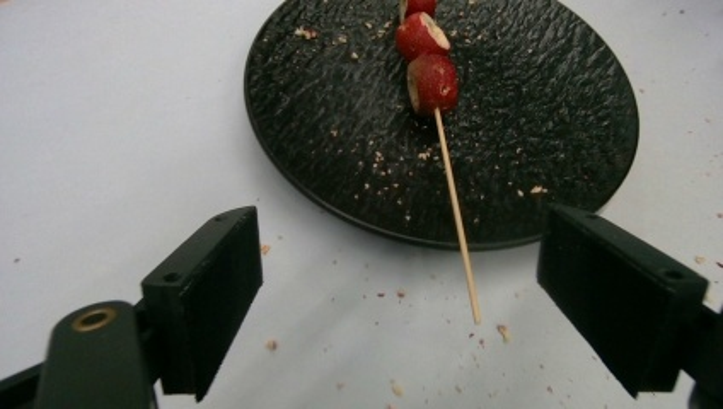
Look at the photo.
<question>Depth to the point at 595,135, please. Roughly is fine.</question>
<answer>19 cm</answer>
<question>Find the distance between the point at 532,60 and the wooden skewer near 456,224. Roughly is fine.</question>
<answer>13 cm</answer>
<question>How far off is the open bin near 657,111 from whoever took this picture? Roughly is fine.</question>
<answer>not found</answer>
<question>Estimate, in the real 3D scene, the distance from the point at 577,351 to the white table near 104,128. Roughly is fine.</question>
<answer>26 cm</answer>
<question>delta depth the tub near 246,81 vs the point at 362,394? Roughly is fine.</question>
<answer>can't see any tub</answer>
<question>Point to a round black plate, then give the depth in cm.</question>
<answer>548,144, 19 cm</answer>
